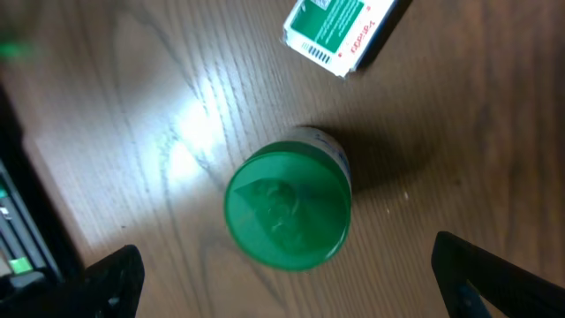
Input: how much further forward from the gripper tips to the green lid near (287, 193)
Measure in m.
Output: Around 0.048 m.
